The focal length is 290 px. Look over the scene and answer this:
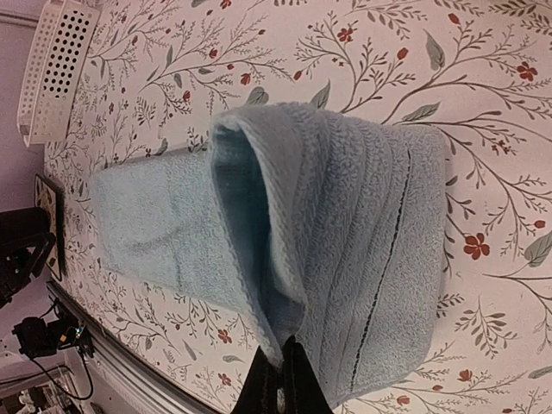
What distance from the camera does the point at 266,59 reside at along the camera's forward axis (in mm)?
234

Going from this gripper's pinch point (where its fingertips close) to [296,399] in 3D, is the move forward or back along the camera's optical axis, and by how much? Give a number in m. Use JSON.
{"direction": "back", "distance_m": 0.032}

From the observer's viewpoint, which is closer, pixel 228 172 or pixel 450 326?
pixel 228 172

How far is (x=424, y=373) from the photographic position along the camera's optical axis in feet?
0.607

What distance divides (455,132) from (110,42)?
1.609 ft

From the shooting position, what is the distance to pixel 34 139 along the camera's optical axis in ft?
1.348

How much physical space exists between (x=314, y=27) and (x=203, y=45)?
125 millimetres

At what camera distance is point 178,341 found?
329 millimetres

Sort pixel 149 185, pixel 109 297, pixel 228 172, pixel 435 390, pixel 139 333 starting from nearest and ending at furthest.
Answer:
pixel 228 172
pixel 435 390
pixel 149 185
pixel 139 333
pixel 109 297

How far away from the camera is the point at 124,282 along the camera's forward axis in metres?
0.383

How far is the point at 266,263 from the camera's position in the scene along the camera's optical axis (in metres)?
0.094

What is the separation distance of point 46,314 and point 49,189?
432 mm

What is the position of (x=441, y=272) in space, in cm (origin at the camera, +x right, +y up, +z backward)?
(11.3, -4.7, -17.9)

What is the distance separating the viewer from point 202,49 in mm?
272

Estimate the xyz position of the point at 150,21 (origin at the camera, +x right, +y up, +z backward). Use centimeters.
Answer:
(-17.1, 24.6, -31.8)

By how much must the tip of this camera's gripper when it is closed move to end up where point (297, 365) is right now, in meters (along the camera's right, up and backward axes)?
(0.005, 0.006, 0.018)

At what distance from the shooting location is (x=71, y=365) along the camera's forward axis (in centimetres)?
65.0

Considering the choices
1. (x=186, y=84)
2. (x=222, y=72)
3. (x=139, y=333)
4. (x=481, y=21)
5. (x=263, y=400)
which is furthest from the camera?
(x=139, y=333)

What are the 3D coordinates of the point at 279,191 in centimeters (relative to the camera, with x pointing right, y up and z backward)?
(0.0, 0.4, -8.1)

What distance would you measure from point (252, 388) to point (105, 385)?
0.687m

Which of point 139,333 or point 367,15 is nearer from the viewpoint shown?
point 367,15

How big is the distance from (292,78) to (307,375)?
0.214 meters

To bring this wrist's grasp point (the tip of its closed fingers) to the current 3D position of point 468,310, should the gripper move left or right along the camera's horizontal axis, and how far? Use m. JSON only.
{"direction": "right", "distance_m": 0.134}

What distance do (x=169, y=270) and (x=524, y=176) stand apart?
342 millimetres

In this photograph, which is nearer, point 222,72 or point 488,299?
point 488,299

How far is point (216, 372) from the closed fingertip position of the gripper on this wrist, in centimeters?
26.3

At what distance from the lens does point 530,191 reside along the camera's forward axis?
0.468ft
